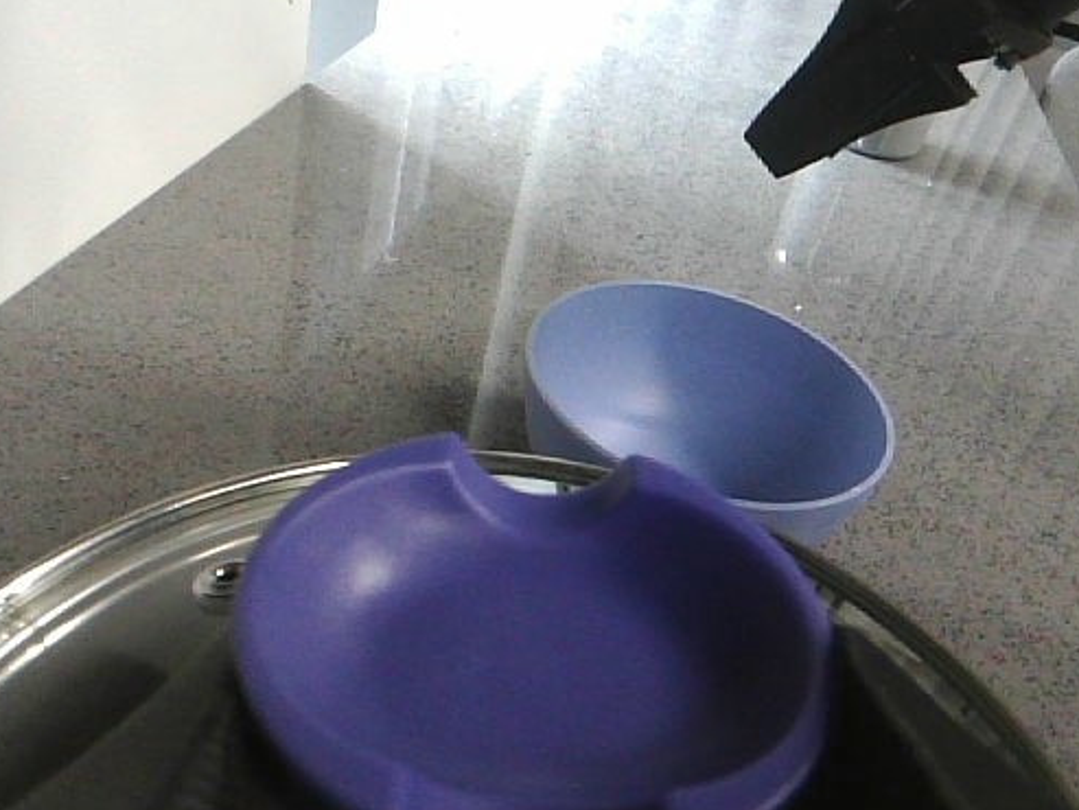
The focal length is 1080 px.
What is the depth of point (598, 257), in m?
0.638
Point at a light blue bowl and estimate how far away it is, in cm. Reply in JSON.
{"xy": [692, 377], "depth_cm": 49.6}
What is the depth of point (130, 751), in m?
0.083
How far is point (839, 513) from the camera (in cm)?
39.0
